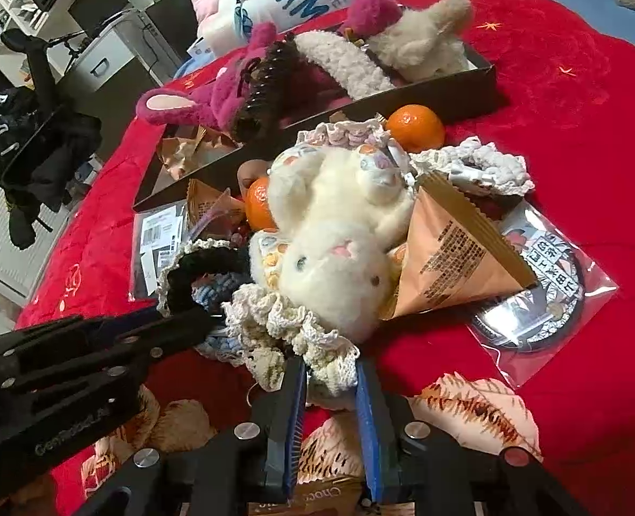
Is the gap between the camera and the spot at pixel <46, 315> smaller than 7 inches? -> No.
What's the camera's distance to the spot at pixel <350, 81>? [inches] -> 8.7 inches.
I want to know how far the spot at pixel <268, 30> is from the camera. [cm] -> 29.4 centimeters.
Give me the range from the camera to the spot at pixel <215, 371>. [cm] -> 16.9 centimeters.
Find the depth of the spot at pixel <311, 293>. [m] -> 0.128 meters.
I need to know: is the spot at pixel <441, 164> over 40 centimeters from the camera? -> No.
